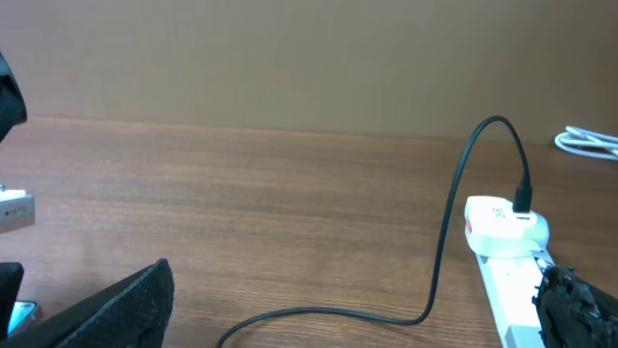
[INFO] alignment offset from the tool axis to the phone at (x=26, y=311): left 0.26 m, down 0.17 m
[INFO] fingertip plane to the phone at (x=26, y=311): 0.14 m
